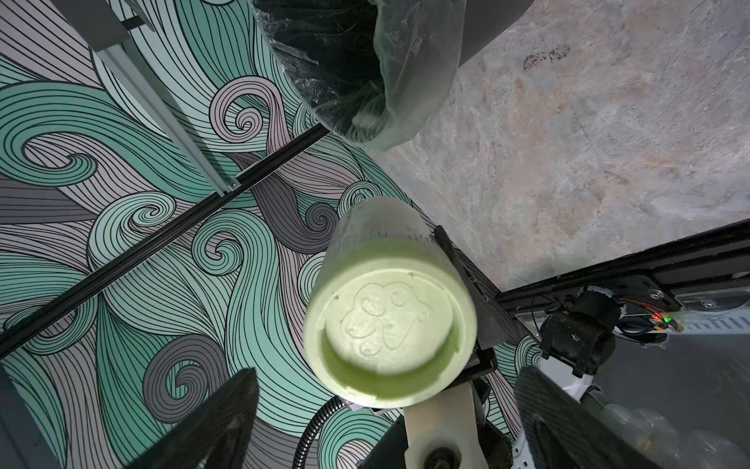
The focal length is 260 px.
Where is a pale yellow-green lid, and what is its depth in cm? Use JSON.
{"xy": [391, 316], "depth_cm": 11.9}
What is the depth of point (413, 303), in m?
0.118
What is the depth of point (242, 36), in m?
0.520
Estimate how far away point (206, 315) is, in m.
0.676
